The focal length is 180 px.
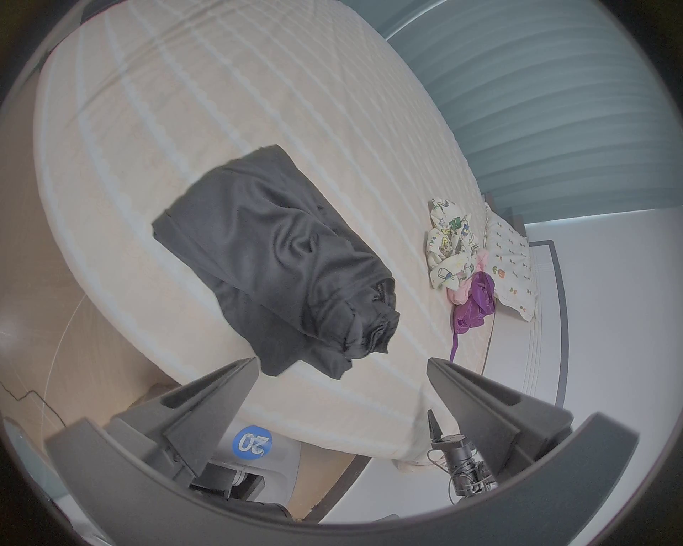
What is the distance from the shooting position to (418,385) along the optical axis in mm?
384

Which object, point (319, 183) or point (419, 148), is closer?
point (319, 183)

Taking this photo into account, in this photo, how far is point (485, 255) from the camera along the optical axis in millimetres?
456

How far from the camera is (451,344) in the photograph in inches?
20.02

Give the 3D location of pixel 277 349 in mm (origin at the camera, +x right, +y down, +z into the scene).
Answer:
(-69, 83, 187)

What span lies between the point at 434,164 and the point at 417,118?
19.3cm

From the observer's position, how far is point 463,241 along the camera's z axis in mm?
428

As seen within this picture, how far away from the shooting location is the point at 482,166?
1.097m

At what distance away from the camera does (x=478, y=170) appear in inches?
44.97

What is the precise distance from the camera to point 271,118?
0.691ft

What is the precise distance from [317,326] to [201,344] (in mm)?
130

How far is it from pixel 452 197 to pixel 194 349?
2.641ft

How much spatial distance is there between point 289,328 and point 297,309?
30 millimetres

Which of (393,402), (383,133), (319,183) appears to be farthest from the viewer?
(383,133)

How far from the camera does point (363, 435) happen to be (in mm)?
275

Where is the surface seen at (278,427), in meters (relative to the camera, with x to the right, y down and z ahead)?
(-0.084, 0.207, 0.196)

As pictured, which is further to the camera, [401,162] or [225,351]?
[401,162]

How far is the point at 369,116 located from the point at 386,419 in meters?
0.665

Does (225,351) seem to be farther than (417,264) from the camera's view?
No

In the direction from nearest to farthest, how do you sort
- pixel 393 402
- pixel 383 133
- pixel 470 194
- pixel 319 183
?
pixel 319 183, pixel 393 402, pixel 383 133, pixel 470 194

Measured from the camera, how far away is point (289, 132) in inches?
8.92

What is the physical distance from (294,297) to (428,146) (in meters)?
0.684

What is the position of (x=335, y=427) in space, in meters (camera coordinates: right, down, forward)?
(-0.008, 0.247, 0.242)
